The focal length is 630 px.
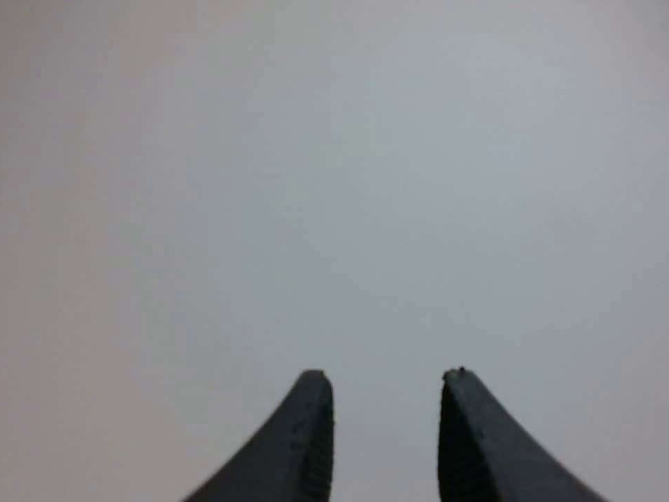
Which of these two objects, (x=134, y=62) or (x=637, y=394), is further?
(x=134, y=62)

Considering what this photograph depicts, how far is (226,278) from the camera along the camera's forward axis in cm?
40.9

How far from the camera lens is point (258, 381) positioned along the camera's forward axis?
0.40 meters

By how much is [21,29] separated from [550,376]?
1.360 feet

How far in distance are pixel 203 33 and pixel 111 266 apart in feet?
0.54

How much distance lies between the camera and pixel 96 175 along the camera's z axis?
1.382 ft

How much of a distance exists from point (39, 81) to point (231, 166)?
138 millimetres

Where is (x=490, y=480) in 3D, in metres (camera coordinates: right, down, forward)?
(0.019, 0.028, 0.076)

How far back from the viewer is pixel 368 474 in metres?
0.39

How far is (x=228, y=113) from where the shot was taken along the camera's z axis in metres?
0.42

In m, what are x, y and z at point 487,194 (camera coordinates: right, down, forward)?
(0.101, -0.038, 0.411)

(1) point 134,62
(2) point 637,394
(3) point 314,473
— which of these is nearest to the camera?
(3) point 314,473

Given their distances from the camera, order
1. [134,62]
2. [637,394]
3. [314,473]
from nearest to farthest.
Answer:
[314,473] → [637,394] → [134,62]

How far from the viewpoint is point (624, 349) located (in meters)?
0.40

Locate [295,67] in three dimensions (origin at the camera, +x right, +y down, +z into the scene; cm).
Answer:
(-2.6, -12.3, 42.7)

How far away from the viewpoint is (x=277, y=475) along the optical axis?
79mm

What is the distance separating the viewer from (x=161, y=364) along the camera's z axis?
15.88 inches

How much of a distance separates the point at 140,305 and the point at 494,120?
260 millimetres

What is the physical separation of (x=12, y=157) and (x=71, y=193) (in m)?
0.05

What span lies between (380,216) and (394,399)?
0.12m

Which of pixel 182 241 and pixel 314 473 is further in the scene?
pixel 182 241

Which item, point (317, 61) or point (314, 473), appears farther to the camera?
point (317, 61)

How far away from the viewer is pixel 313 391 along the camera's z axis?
0.10 m
